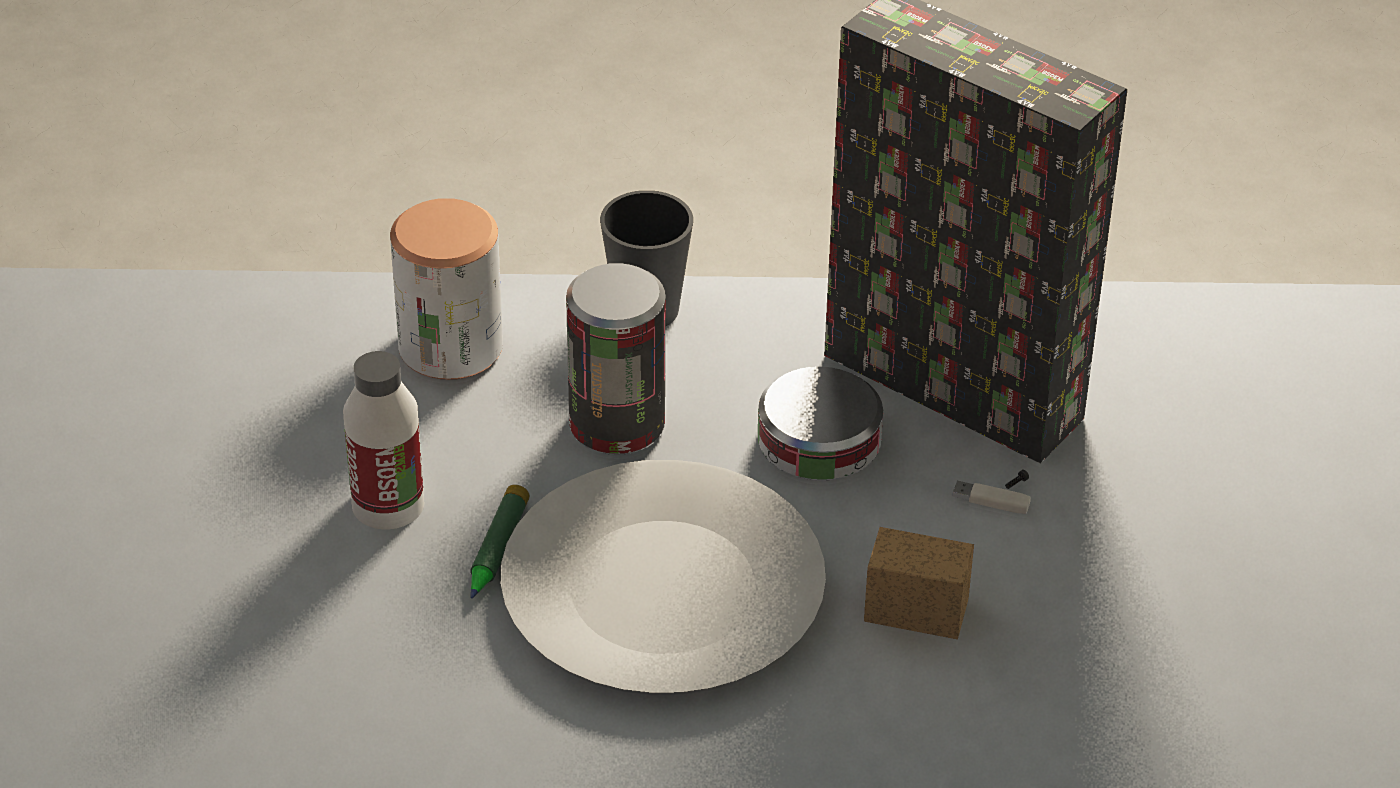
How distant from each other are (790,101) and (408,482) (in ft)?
4.942

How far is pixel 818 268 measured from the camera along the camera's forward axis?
3181 mm

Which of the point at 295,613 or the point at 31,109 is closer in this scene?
the point at 295,613

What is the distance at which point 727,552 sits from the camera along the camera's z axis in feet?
6.482

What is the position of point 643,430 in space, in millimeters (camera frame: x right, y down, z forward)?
(-38, 25, 2037)

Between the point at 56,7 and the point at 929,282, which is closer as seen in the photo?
the point at 929,282

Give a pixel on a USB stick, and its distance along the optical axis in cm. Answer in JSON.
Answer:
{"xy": [992, 497], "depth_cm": 201.0}

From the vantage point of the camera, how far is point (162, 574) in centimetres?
196.1

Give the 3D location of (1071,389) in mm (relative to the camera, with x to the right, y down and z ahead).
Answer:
(252, -3, 2035)

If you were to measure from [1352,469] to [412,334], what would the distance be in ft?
2.141

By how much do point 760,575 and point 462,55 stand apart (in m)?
1.614

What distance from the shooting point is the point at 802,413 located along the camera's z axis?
2031 mm

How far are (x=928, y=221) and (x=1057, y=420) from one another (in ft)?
0.557

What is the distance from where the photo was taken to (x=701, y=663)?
1.893 metres

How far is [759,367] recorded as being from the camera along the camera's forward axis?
83.37 inches

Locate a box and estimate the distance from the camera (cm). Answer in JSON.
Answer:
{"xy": [969, 221], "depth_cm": 196.0}

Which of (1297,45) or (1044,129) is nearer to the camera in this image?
(1044,129)

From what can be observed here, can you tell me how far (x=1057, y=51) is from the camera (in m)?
3.476

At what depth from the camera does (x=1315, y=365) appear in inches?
83.68
